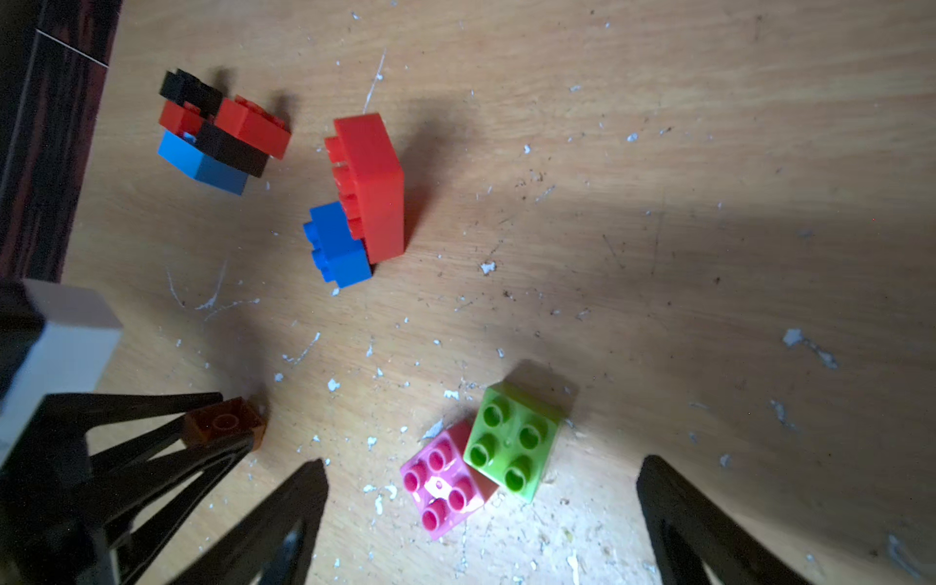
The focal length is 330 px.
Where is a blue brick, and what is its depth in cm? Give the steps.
Position in the image: (339, 257)
Edges: (312, 253), (353, 239)
Size in the image = sqrt((353 - 312)^2 + (253 - 239)^2) = 43 px
Actual size: about 2.2 cm
Depth = focal length * actual size / size in the image = 330 * 2.2 / 43 = 16.9 cm
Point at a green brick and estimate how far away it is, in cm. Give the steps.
Position in the image: (515, 429)
Edges: (473, 426), (549, 454)
Size in the image = sqrt((549 - 473)^2 + (454 - 426)^2) = 81 px
Actual size: about 3.1 cm
Depth = focal length * actual size / size in the image = 330 * 3.1 / 81 = 12.6 cm
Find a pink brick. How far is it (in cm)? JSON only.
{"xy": [450, 490], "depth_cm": 13.3}
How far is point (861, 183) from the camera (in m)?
0.110
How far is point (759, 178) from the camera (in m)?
0.122
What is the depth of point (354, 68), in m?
0.219
